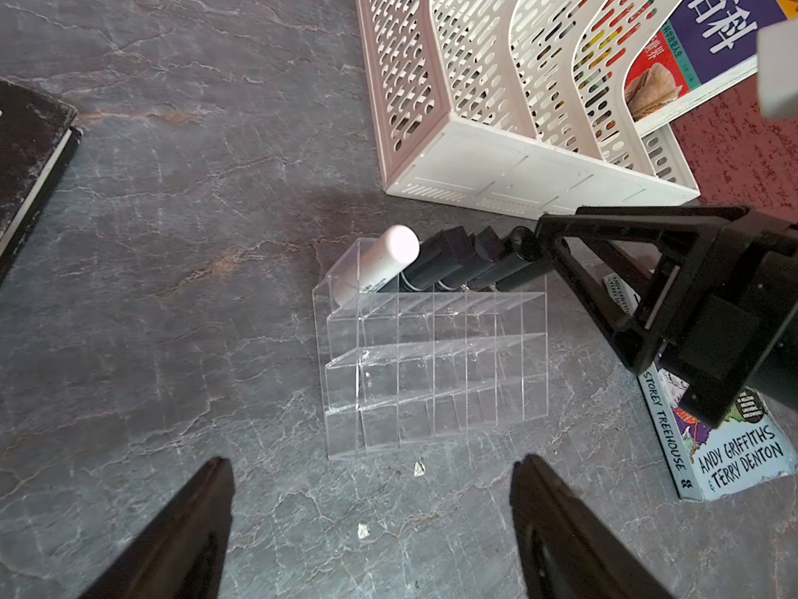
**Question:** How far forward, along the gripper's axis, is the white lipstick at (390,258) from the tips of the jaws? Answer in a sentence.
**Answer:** Depth-wise, along the approach, the white lipstick at (390,258) lies in front of the fingers by 4.2 in.

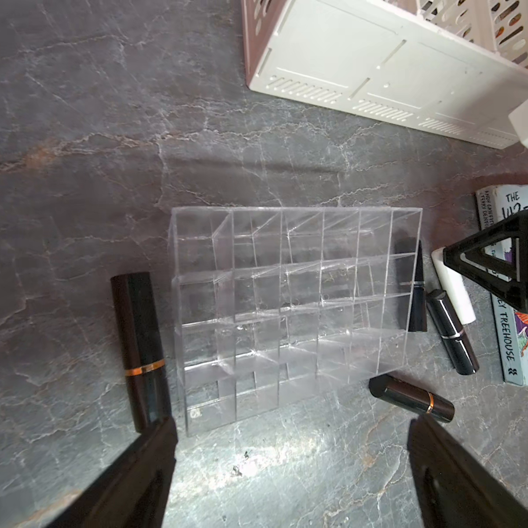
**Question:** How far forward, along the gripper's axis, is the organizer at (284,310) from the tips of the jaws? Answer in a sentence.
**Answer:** Depth-wise, along the approach, the organizer at (284,310) lies in front of the fingers by 4.4 in.

